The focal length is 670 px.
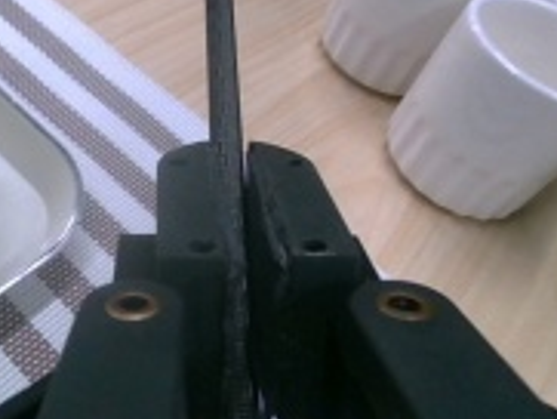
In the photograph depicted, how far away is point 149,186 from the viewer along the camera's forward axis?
23.1cm

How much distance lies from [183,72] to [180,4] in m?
0.05

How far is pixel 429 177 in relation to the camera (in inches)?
10.55

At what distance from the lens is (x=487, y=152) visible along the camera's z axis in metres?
0.25

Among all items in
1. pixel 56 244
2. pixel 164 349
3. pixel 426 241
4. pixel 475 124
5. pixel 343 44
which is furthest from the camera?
pixel 343 44

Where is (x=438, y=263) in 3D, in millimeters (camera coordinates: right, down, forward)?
(58, 19, 262)

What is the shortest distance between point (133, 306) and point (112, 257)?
143mm

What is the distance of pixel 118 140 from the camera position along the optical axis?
0.783 ft

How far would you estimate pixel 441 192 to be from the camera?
270 millimetres

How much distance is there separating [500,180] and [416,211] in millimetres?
33

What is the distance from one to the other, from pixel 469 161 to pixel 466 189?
0.01 metres

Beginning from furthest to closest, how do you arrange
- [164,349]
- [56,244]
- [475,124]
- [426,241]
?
[426,241]
[475,124]
[56,244]
[164,349]

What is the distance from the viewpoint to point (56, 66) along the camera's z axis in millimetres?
249

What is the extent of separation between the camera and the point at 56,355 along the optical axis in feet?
0.60

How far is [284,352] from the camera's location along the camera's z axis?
0.08 metres

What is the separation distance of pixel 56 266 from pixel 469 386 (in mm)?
160

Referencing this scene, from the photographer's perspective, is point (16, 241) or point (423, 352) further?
point (16, 241)

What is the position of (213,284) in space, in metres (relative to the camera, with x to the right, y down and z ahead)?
(-0.008, 0.009, 0.079)

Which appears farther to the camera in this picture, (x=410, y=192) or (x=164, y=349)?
(x=410, y=192)

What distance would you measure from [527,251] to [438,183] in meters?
0.05

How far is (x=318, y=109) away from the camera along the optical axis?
0.29 meters

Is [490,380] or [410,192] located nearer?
[490,380]

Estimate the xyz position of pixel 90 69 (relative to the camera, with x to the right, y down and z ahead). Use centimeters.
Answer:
(-7.5, -5.6, 25.5)
